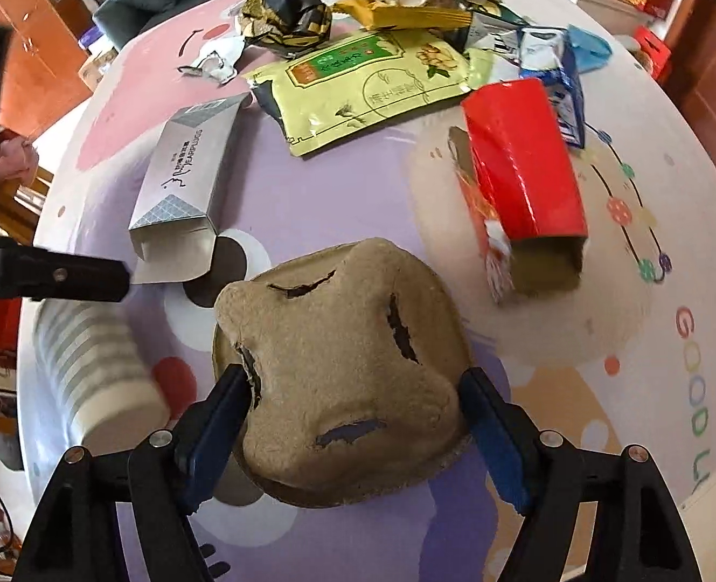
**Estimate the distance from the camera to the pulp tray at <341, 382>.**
I'd say 8.1 centimetres.

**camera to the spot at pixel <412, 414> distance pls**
Looks like 8.7 centimetres.

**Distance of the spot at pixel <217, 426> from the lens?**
Depth: 7.8 centimetres.

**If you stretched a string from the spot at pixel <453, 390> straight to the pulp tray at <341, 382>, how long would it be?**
Close to 3.8 centimetres.

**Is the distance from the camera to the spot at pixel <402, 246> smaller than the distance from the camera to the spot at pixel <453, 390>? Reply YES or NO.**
NO

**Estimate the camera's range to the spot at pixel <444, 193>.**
It's 15.0 centimetres away.

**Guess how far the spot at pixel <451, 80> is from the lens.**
About 16.7 centimetres.

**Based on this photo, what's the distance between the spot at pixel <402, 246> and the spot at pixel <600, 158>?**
That's roughly 14.2 centimetres.

